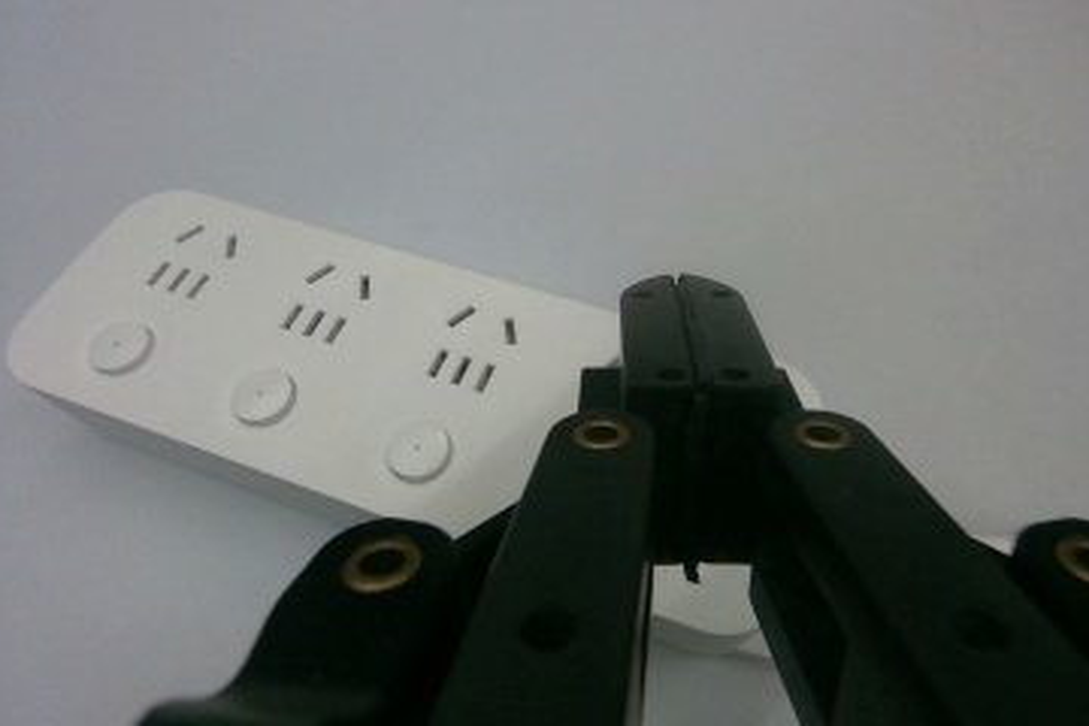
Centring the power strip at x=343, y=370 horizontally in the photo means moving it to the right.
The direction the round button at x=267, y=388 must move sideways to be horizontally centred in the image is right.
